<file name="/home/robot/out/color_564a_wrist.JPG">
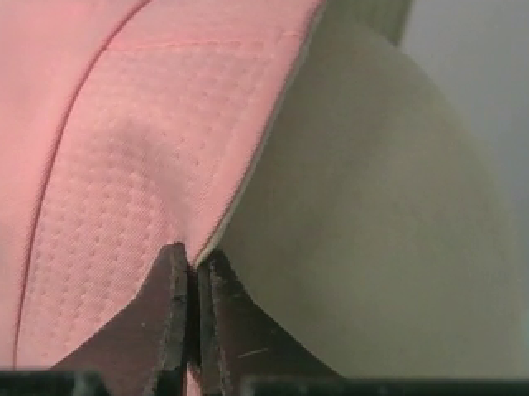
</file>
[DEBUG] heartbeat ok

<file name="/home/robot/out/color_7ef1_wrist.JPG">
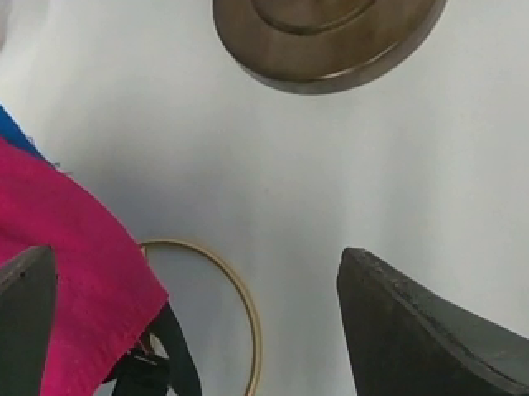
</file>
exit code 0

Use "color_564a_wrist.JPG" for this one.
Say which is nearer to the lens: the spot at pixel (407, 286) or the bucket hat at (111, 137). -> the bucket hat at (111, 137)
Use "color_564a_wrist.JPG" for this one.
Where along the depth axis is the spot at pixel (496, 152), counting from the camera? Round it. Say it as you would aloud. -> fifty centimetres
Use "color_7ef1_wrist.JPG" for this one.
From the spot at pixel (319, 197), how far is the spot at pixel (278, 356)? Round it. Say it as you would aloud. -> ten centimetres
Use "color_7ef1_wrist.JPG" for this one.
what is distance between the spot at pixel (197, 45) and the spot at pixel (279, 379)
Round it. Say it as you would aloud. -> twenty-three centimetres
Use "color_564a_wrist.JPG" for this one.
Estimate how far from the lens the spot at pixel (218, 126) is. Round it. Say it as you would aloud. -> fourteen centimetres
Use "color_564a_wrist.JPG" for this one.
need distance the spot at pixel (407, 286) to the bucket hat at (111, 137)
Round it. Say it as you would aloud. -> nine centimetres
